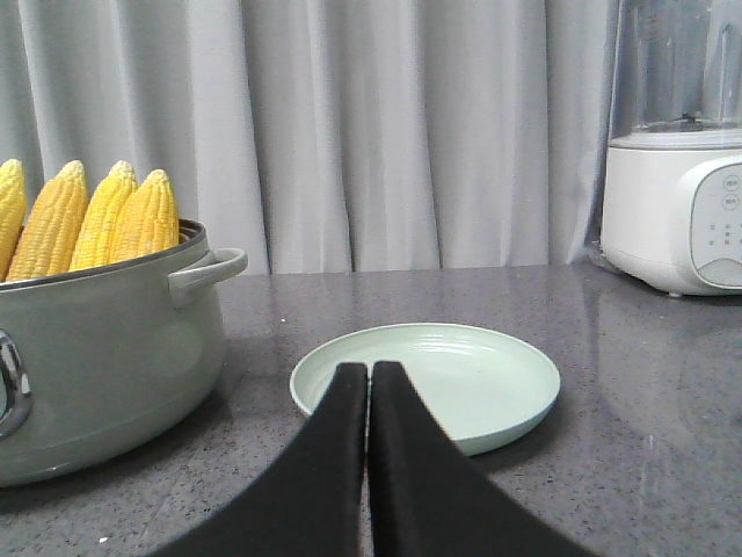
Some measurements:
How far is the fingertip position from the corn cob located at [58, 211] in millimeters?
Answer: 447mm
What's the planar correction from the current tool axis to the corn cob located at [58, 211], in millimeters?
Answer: 253mm to the left, then 64mm down
